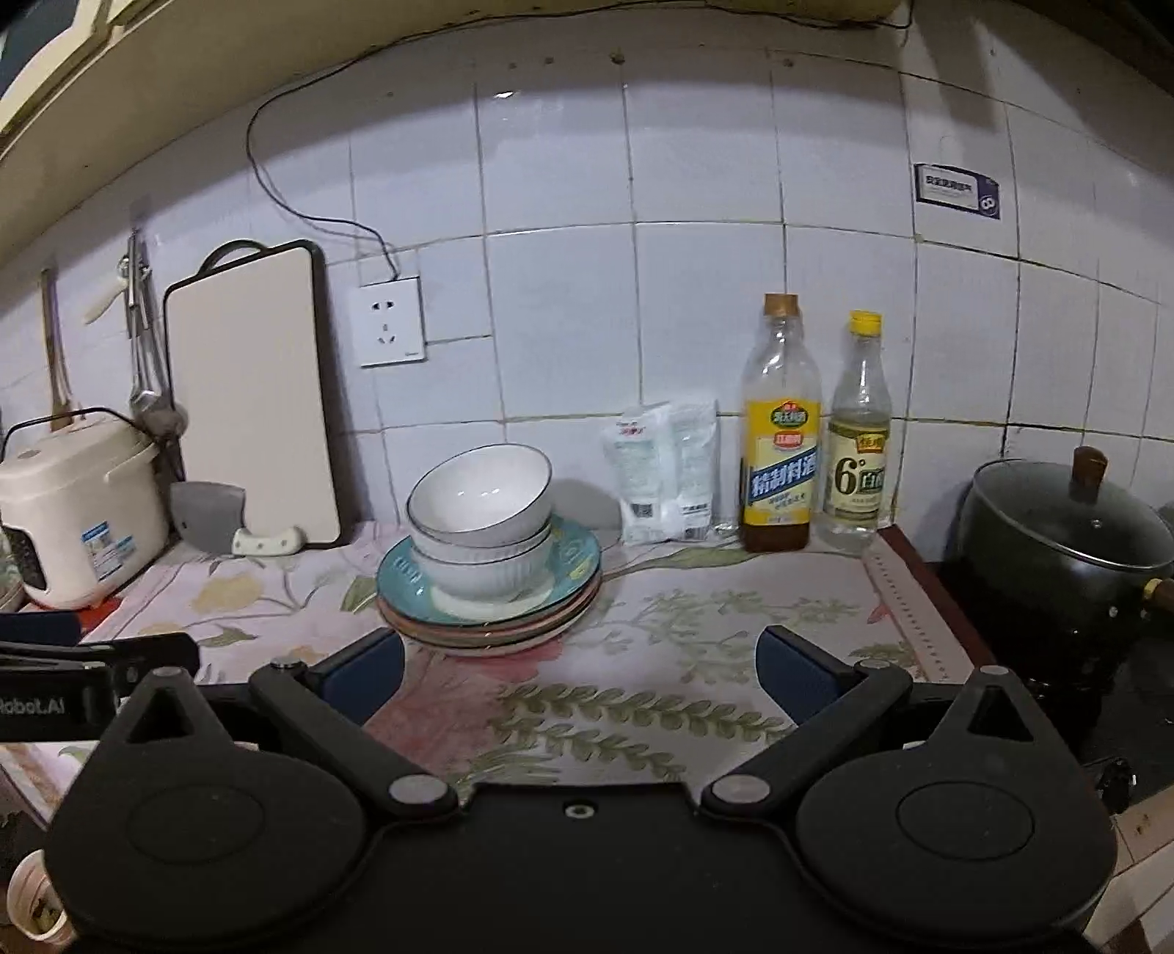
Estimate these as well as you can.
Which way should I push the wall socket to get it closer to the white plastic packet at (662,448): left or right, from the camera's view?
Right
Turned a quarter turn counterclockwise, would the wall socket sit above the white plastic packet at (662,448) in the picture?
No
